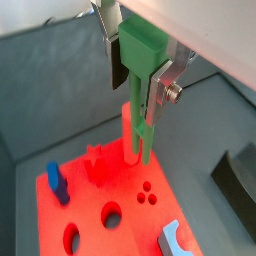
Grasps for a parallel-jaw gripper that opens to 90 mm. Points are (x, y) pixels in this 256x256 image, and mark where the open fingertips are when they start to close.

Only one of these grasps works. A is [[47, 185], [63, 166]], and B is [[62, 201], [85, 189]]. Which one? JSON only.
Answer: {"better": "A", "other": "finger_hits_object"}

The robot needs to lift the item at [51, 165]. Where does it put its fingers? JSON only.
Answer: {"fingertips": [[48, 191], [70, 179]]}

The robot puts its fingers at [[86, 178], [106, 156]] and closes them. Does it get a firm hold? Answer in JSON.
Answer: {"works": true}

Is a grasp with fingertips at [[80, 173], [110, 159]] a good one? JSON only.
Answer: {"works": true}

